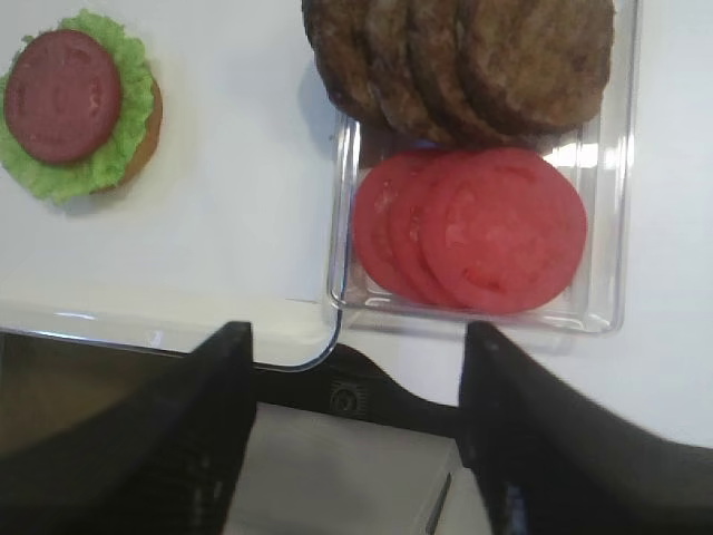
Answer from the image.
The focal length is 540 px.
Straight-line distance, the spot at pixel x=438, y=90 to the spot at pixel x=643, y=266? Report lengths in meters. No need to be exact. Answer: 0.14
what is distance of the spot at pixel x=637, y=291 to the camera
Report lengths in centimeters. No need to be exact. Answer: 27
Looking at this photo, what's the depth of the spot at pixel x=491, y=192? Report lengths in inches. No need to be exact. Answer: 11
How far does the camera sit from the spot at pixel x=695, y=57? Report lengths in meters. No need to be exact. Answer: 0.27
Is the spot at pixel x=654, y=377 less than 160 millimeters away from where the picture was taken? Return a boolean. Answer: false
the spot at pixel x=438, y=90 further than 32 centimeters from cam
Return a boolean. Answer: false
